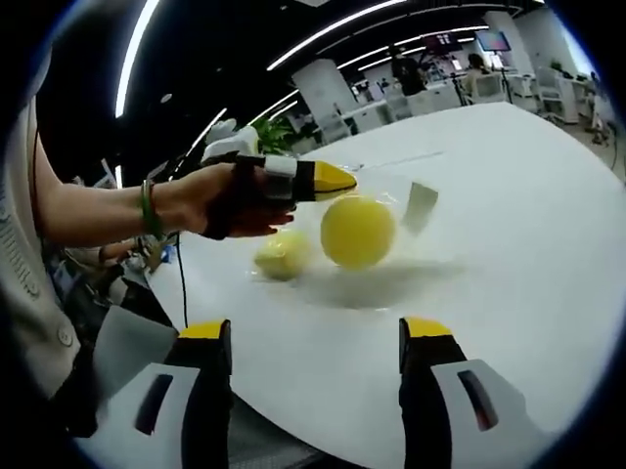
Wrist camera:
The breadth of the rounded yellow silicone block at pixel (357, 224) is about 7.9 centimeters.
Judging by eye, the rounded yellow silicone block at pixel (357, 224) is 20.7 centimeters from the camera.
